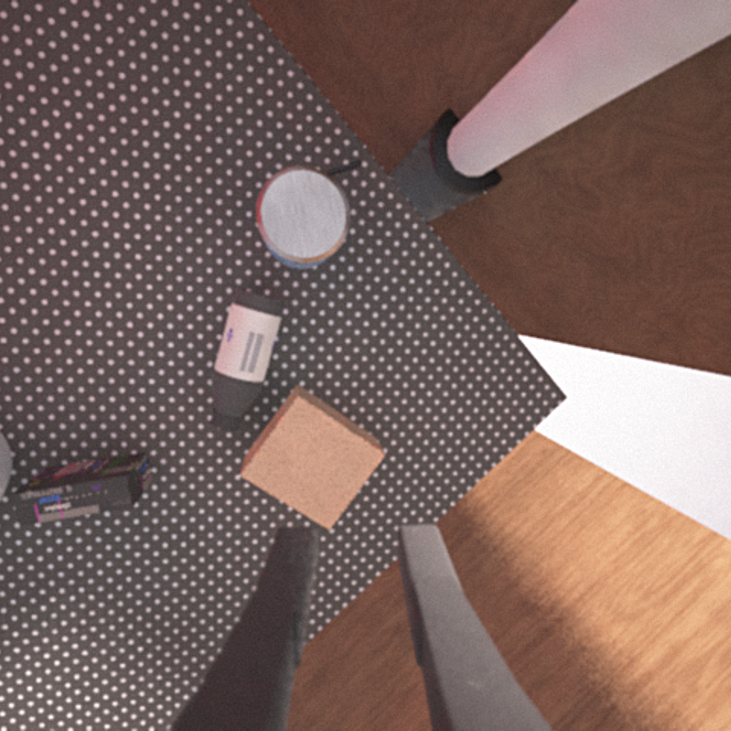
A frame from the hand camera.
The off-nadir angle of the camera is 13°.
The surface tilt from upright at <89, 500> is 90°.
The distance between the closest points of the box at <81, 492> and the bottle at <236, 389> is 78 mm.
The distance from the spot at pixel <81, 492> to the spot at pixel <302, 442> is 201 mm.
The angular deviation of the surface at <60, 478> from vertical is 0°.
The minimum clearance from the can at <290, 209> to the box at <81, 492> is 241 mm.
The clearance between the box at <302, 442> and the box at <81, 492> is 97 mm.
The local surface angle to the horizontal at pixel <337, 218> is 2°.
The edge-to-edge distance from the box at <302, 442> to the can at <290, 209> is 121 mm.
